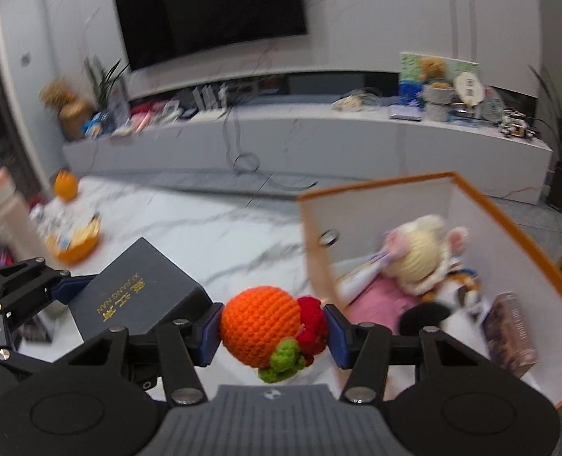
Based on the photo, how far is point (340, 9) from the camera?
1.066 m

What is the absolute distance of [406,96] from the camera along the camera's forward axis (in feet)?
3.999

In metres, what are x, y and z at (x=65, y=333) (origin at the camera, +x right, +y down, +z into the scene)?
(-0.307, 0.147, 0.316)

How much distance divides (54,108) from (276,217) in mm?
2435

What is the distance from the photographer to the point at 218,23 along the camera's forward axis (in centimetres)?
119.1

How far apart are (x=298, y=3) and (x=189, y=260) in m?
1.246

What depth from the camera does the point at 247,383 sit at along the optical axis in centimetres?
25.7

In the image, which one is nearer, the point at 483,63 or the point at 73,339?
the point at 73,339

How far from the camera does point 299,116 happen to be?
126.6 cm

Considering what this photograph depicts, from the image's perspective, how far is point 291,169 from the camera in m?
1.424

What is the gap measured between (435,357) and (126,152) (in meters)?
2.029

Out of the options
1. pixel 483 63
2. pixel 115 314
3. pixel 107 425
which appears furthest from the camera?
pixel 483 63

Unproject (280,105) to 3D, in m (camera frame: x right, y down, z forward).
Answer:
(-0.003, -0.648, 1.463)

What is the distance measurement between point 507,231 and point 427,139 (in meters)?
1.014

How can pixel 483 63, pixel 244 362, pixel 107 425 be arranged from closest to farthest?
pixel 107 425 < pixel 244 362 < pixel 483 63

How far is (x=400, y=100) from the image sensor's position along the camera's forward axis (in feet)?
4.115

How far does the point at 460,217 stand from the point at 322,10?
1277 millimetres

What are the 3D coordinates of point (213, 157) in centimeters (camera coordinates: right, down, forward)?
(-36.3, -38.4, 152.7)

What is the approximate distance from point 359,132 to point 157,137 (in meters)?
1.123

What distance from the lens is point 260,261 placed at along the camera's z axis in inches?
15.66

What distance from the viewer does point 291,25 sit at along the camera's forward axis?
1.119 metres

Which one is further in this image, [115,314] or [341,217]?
[341,217]

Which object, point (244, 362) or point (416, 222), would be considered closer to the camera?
point (244, 362)
